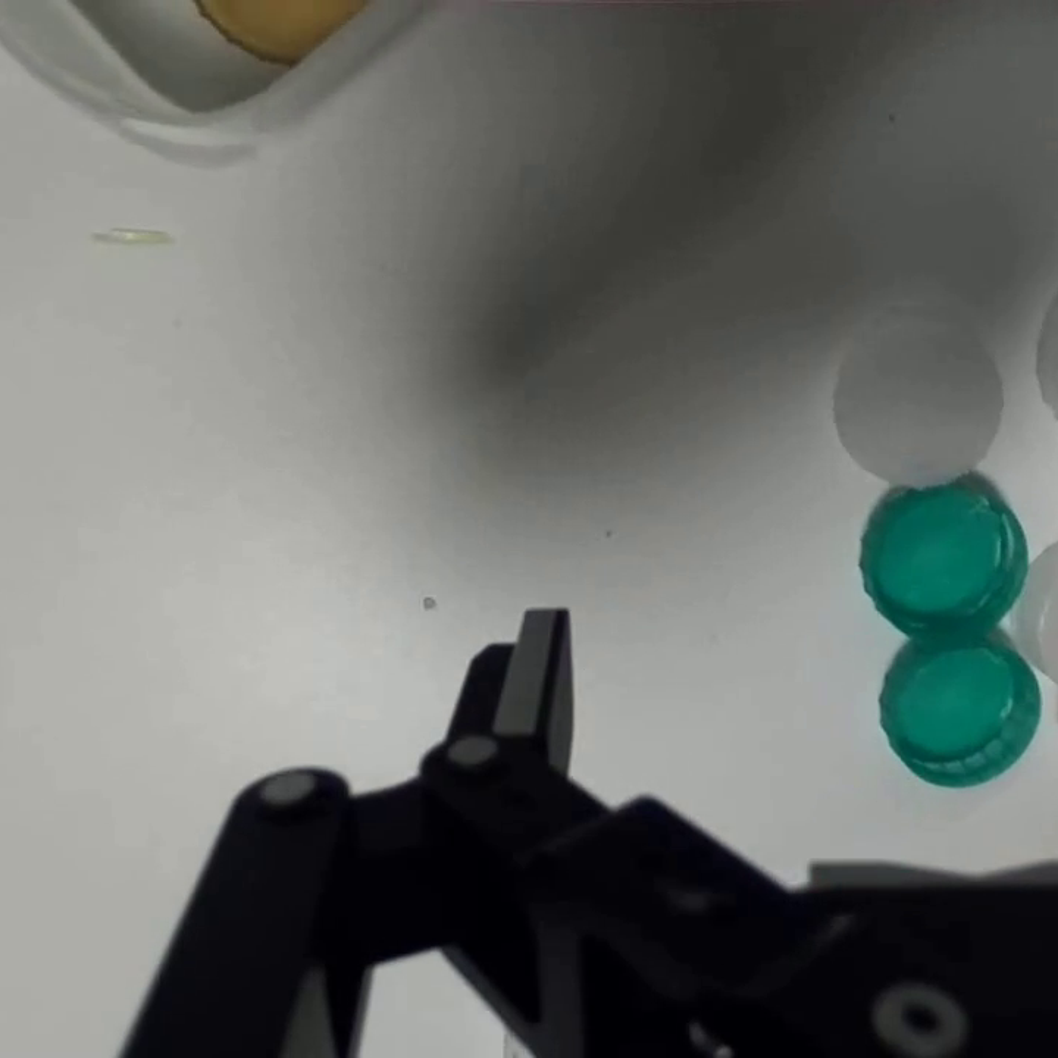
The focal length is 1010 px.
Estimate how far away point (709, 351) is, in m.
0.234
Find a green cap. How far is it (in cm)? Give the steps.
Position in the image: (963, 685)
Edge pixels: (880, 717), (1039, 706)
Size in pixels = sqrt((1039 - 880)^2 + (717 - 706)^2) = 159 px
True size: about 4.1 cm
Distance from the camera = focal length * true size / size in pixels = 1010 * 4.1 / 159 = 26.0 cm
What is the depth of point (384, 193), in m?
0.214
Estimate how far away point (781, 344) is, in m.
0.237
